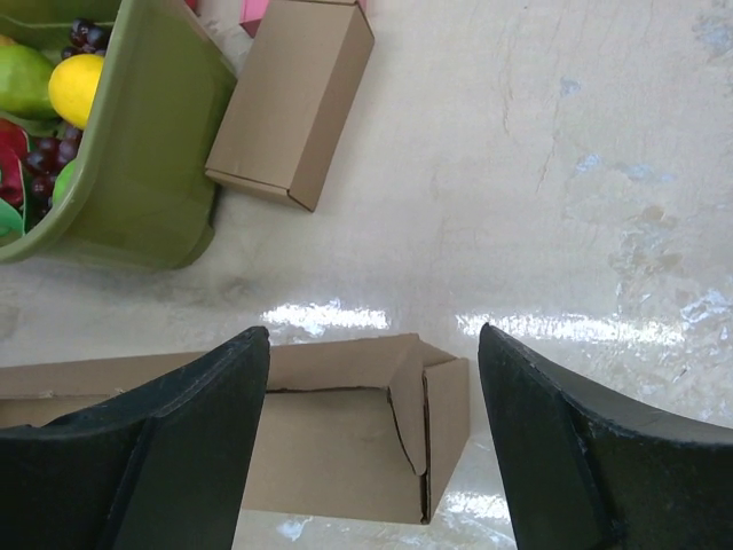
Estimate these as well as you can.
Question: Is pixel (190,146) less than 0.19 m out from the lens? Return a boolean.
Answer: False

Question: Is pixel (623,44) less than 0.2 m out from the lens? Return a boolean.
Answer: False

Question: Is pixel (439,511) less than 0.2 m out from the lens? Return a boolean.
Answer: False

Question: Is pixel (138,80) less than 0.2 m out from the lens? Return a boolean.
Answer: False

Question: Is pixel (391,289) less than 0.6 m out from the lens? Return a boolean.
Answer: True

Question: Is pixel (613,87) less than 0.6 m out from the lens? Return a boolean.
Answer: True

